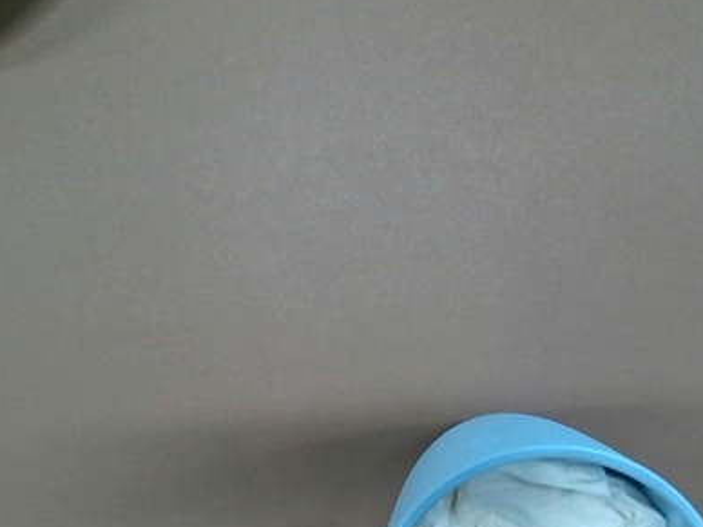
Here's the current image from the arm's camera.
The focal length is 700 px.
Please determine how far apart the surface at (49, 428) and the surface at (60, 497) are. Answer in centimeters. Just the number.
2.5

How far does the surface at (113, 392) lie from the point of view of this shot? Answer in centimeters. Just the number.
25.1

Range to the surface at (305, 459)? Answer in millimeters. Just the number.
245

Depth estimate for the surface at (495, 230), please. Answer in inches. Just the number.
9.6

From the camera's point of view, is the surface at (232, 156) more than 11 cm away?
yes

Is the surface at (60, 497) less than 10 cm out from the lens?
no

